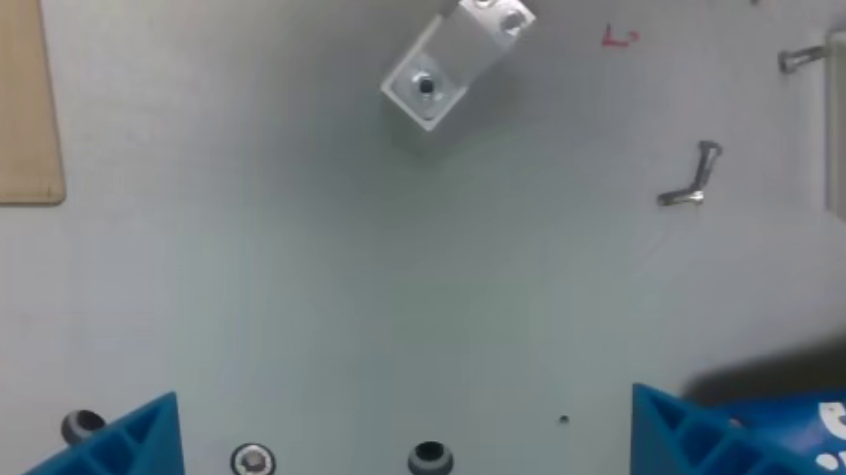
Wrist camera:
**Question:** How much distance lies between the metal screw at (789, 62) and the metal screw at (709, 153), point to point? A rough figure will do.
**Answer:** 39 millimetres.

